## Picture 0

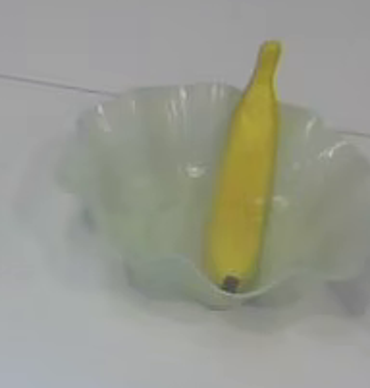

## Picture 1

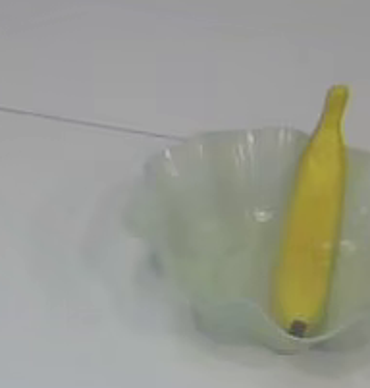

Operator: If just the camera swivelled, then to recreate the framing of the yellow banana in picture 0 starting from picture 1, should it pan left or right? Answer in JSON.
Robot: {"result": "right"}
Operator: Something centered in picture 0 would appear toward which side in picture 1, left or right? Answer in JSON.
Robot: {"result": "right"}
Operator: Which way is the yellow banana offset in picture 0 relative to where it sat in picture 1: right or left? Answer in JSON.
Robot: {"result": "left"}
